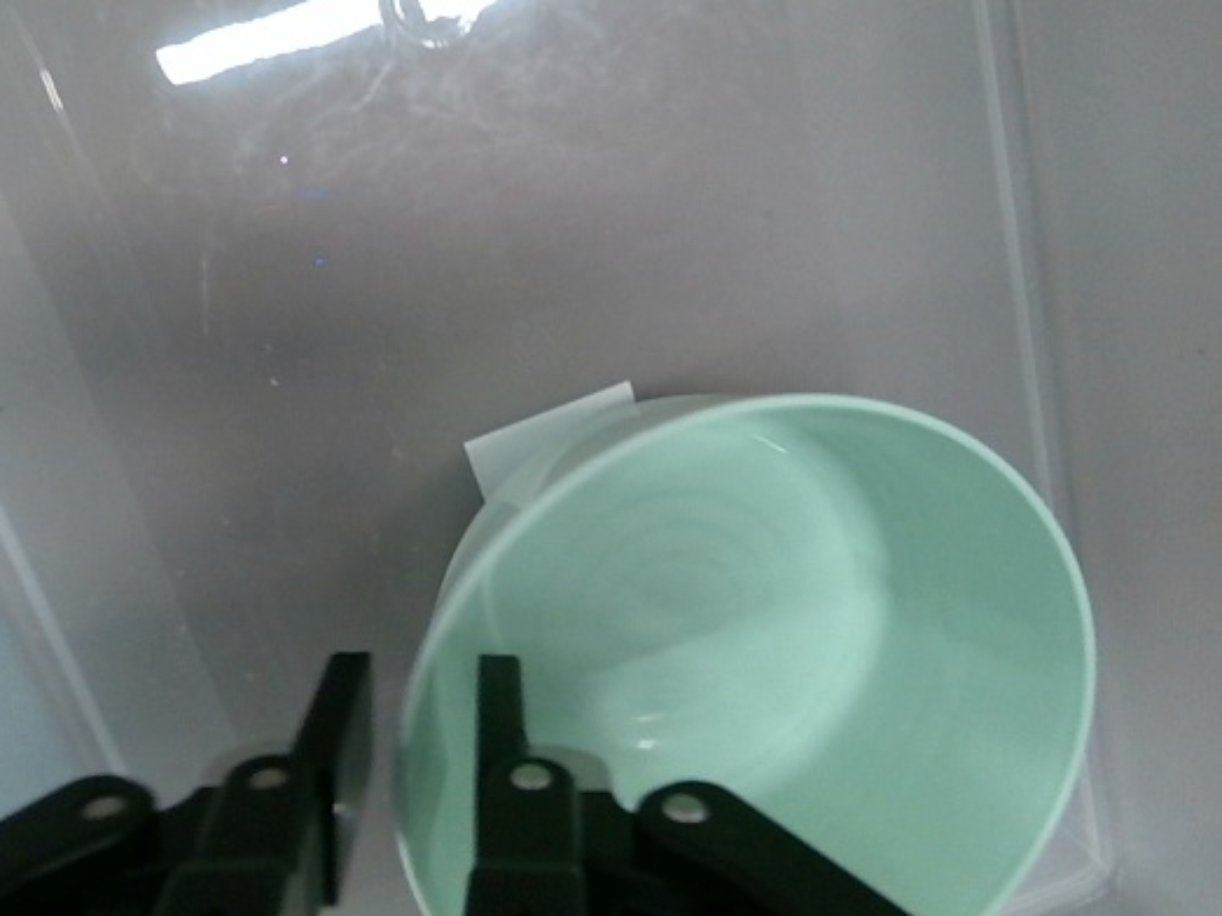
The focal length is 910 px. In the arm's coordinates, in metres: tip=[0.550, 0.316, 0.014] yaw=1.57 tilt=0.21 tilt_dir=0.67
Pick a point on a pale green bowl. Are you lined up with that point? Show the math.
Pale green bowl: pixel (804, 601)
Where the gripper would land: (424, 707)
Gap right in the image ≈ 0.083 m
Gap up in the image ≈ 0.002 m
Image right, in the arm's axes = (cos(yaw), sin(yaw)) = (cos(1.57), sin(1.57)) = (0.001, 1.000)
Image up, in the arm's axes = (-sin(yaw), cos(yaw)) = (-1.000, 0.001)
Move = gap right · image right + gap up · image up = 0.083 · (0.001, 1.000) + 0.002 · (-1.000, 0.001) = (-0.002, 0.083) m
Target = tip + move = (0.550, 0.316) + (-0.002, 0.083) = (0.548, 0.399) m
Length of the move = √((-0.002)² + 0.083²) = 0.083 m
Lined up (within 0.02 m)? 0.083 ≥ 0.02, so no
